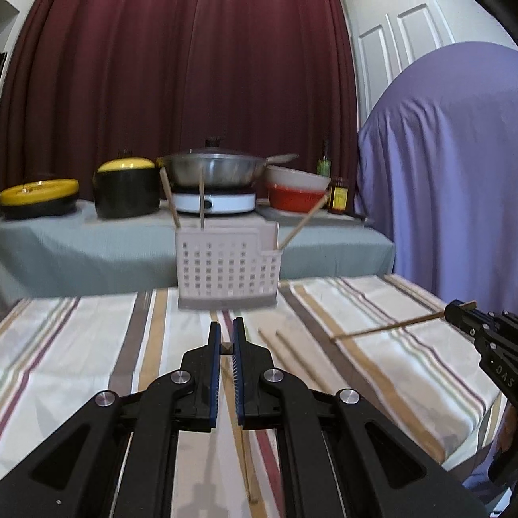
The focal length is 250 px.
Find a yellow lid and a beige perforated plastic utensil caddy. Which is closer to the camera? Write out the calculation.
Yellow lid: pixel (117, 164), depth ~ 59.0 cm
Beige perforated plastic utensil caddy: pixel (227, 267), depth ~ 41.0 cm
Compare the depths: 41.0 < 59.0
Closer: beige perforated plastic utensil caddy
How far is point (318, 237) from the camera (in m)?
0.627
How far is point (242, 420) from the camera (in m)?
0.067
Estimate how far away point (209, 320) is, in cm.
40.0
